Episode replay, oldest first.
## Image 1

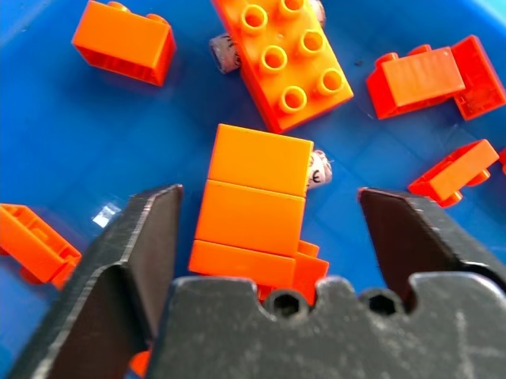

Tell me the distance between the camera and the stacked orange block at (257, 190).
Approx. 95 mm
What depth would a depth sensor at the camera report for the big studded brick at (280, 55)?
Approx. 105 mm
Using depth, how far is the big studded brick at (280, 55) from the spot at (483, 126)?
Approx. 95 mm
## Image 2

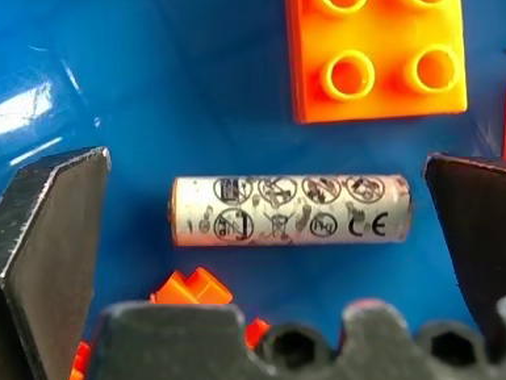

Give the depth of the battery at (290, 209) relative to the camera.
Approx. 99 mm
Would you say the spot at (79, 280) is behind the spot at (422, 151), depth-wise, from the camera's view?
No
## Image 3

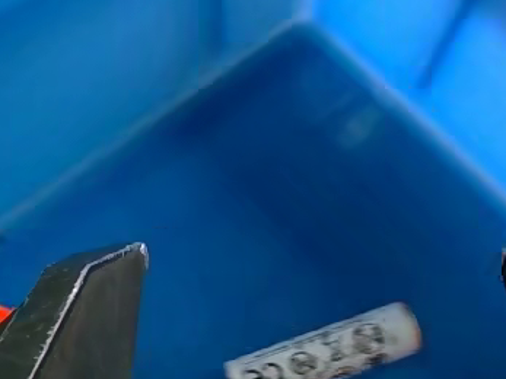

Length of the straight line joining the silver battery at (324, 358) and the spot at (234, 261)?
Approx. 42 mm
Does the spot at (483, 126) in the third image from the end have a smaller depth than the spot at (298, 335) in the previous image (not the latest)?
No
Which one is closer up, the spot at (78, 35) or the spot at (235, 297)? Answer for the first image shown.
The spot at (235, 297)
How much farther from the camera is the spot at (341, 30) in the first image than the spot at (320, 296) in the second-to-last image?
22 mm
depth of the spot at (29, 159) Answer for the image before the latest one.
Approx. 109 mm
